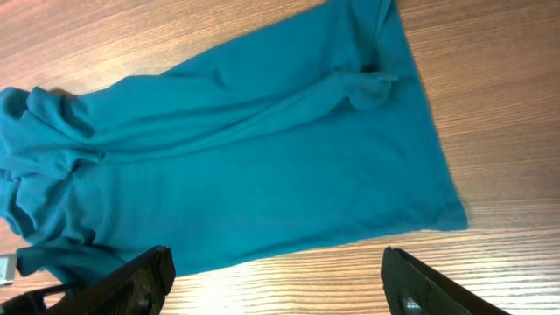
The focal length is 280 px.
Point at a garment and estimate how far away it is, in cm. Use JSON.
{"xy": [259, 154], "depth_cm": 40.0}
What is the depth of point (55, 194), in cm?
47.4
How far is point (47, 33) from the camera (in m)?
0.494
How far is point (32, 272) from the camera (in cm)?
45.8
